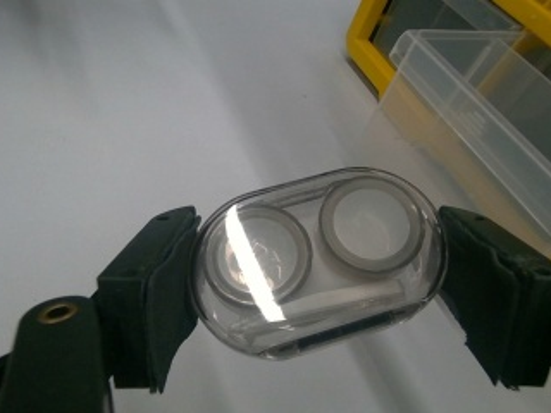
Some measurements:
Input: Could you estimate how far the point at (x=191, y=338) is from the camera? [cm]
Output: roughly 16.2 centimetres
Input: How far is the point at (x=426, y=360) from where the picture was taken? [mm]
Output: roughly 187 millimetres
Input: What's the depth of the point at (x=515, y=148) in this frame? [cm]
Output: roughly 14.0 centimetres
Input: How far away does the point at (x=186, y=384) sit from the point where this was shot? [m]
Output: roughly 0.151 metres
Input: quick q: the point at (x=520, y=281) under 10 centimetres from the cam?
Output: yes
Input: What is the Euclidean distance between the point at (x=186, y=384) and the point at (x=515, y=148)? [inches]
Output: roughly 6.3 inches
